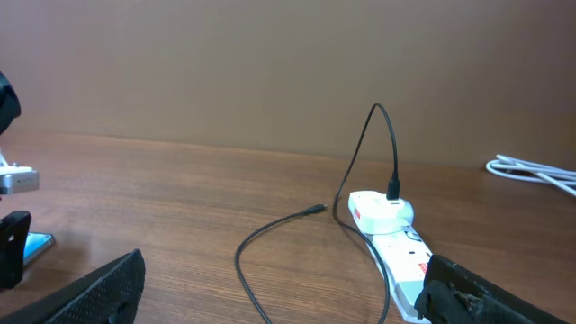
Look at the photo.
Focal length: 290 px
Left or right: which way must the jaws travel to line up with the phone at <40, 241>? left
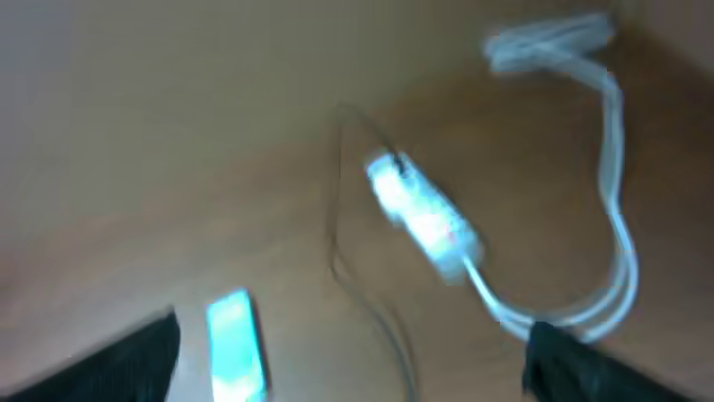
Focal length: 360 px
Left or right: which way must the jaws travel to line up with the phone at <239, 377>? left
